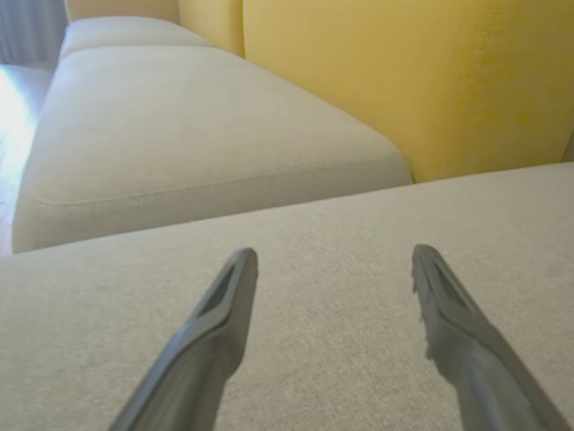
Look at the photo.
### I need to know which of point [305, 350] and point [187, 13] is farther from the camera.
Point [187, 13], by depth.

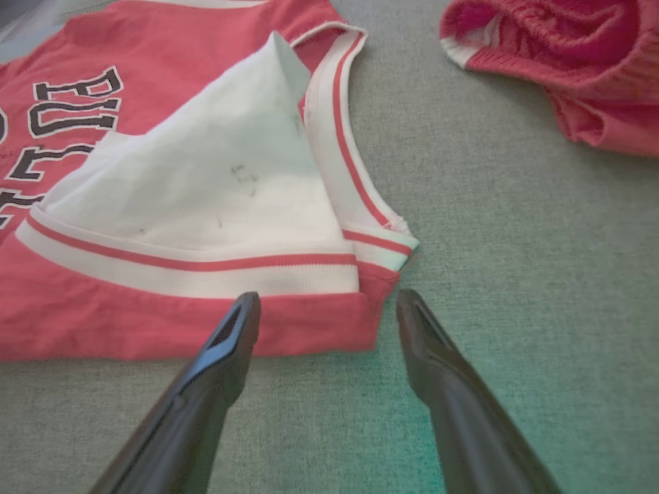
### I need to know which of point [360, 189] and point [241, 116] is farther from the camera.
Point [360, 189], by depth.

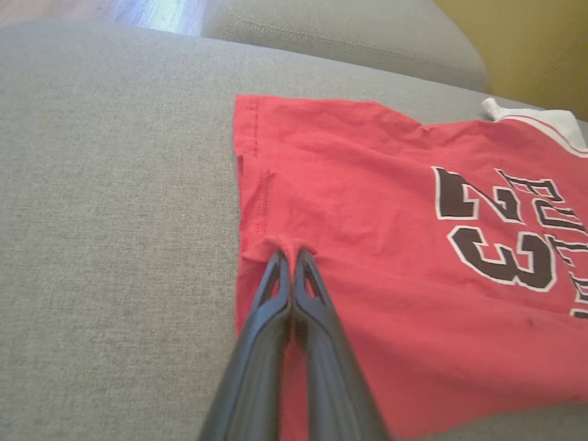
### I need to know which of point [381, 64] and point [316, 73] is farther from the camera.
Point [381, 64], by depth.

